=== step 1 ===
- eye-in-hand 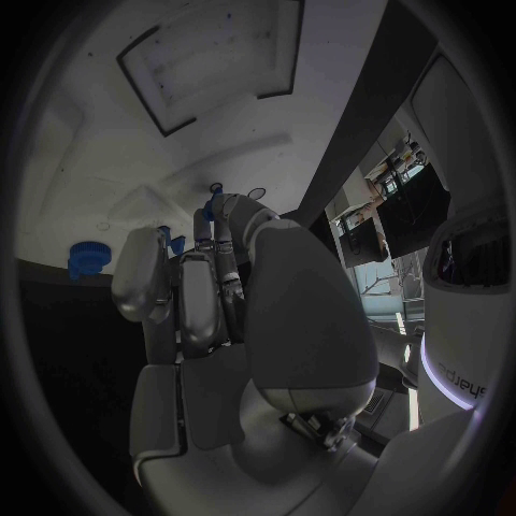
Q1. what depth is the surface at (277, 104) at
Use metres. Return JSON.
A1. {"answer_m": 0.076}

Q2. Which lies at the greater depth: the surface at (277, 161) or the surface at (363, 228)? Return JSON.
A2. {"answer": "surface at (363, 228)"}

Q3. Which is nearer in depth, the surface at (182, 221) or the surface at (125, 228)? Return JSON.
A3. {"answer": "surface at (125, 228)"}

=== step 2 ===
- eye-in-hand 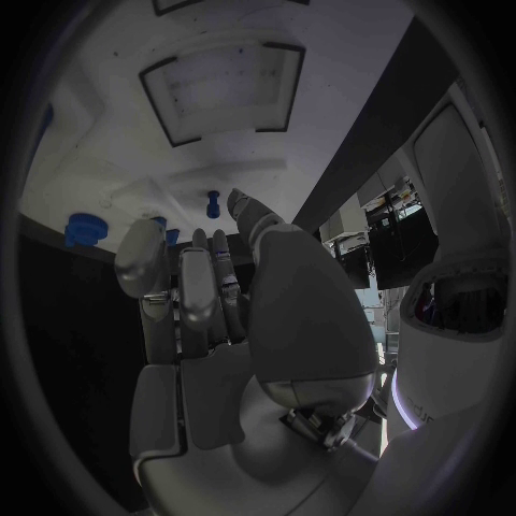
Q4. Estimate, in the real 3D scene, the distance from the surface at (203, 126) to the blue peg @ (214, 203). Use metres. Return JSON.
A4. {"answer_m": 0.072}

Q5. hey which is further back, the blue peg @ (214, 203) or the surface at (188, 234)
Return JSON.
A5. {"answer": "surface at (188, 234)"}

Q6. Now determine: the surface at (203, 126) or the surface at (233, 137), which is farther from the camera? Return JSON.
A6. {"answer": "surface at (233, 137)"}

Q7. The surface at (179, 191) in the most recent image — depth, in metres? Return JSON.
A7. {"answer_m": 0.123}

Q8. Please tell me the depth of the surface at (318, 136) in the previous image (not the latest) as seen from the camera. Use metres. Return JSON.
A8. {"answer_m": 0.109}

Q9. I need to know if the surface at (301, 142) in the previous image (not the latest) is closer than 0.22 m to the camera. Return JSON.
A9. {"answer": true}

